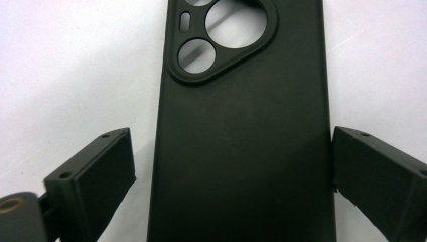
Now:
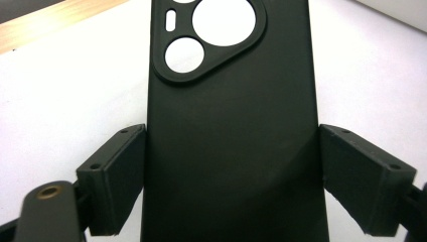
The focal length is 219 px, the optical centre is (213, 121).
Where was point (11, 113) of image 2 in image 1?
[31, 14]
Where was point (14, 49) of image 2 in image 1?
out of view
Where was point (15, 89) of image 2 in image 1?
out of view
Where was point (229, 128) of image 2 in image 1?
moved
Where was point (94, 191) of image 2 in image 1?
on the gripper
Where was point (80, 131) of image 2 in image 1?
[129, 38]
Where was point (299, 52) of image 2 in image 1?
moved
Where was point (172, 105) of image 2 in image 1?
moved
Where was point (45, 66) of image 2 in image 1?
out of view
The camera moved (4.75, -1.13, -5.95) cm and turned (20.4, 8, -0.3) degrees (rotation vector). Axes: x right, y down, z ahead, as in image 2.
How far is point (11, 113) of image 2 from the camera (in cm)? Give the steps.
Match in image 1: (31, 14)
Lens distortion: small
Corrected for the turn = (31, 14) rotated by (-20.4, -8, 0.3) degrees = (-3, 91)
Shift in y = 91 − 113 = -22 px
Pixels from centre = 91 − 121 = -30 px
Depth = (focal length × move down − pixels from centre × move ahead) ÷ shift = (219 × (-1.13) − (-30) × (-5.95)) ÷ (-22) = (-247.47 − 178.5) ÷ (-22) = -425.97 ÷ (-22) = 19.4 cm
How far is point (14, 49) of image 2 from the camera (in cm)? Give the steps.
Match in image 1: out of view, so can't triangulate
Estimated depth ≈ 22.7 cm
